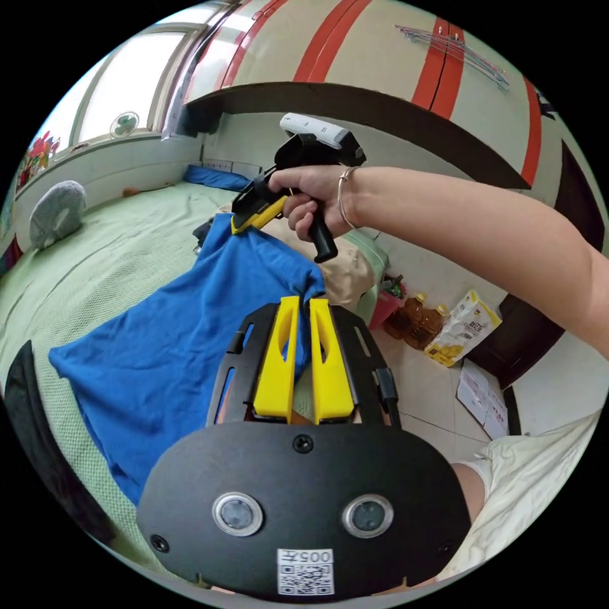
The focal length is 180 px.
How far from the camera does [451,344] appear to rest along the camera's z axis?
1.28 meters

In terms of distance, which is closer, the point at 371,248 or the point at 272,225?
the point at 272,225

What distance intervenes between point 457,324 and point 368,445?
1.67 meters

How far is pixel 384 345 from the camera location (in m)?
1.38

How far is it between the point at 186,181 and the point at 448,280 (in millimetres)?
2668

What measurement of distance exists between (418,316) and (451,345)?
1.550ft

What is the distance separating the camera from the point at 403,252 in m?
1.24

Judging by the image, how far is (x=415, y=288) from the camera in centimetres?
133.6

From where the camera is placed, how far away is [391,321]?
1.45 m

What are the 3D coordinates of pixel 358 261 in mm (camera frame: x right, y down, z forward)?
(168, -157, 544)

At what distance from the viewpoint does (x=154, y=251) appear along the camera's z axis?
0.48 m

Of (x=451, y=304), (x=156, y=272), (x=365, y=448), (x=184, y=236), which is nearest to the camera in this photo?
(x=365, y=448)

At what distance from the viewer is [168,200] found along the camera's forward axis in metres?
0.86

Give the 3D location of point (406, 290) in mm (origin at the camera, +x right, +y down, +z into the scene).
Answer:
(851, -167, 1362)

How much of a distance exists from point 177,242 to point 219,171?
1.30 m

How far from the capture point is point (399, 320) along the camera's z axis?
1.40m

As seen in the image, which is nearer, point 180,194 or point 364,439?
point 364,439

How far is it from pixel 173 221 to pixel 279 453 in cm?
100.6

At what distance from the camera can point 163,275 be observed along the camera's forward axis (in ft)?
1.39

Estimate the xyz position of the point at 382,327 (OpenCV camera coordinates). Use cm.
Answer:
(67.7, 15.0, 148.7)

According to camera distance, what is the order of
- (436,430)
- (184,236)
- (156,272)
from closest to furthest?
1. (156,272)
2. (184,236)
3. (436,430)

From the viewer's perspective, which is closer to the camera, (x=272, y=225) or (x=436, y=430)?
(x=272, y=225)

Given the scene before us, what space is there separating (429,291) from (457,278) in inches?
10.93
